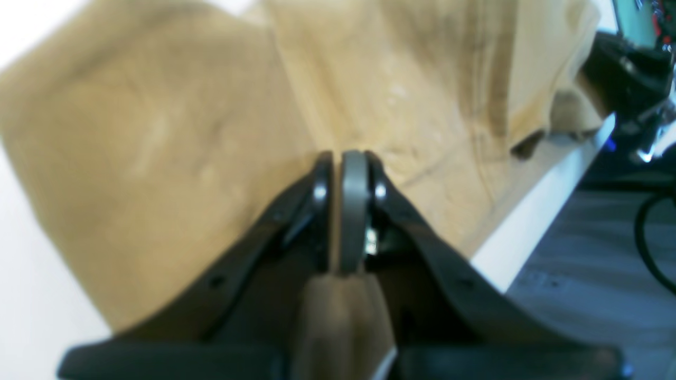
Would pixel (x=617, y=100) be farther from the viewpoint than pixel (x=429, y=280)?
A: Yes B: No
A
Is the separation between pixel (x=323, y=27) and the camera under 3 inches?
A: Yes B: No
B
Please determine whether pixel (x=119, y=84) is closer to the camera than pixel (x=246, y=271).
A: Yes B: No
B
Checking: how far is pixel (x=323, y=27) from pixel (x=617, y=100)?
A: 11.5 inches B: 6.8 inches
A
